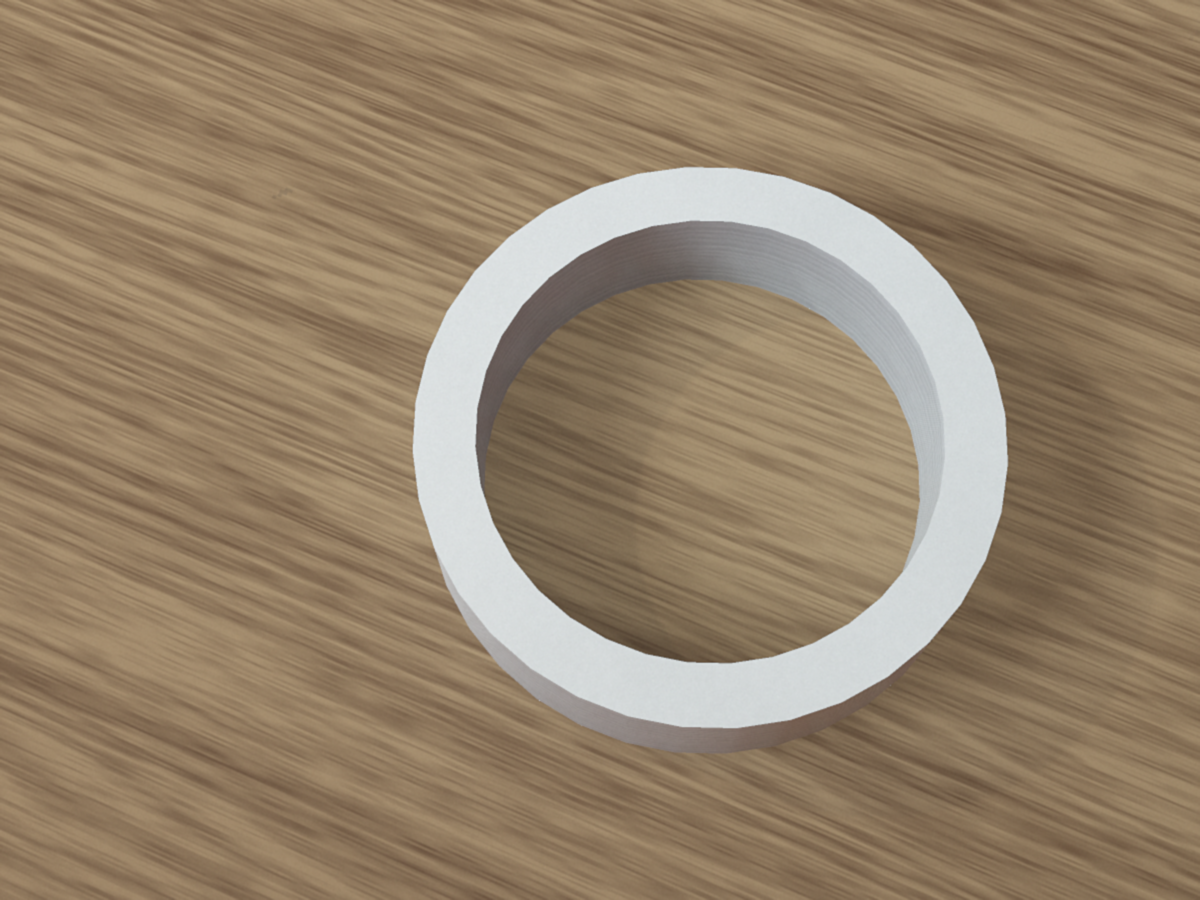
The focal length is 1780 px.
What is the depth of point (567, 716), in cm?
29.6
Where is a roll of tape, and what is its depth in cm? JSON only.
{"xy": [783, 260], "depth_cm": 30.9}
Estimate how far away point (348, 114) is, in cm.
33.4
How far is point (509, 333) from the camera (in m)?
0.298
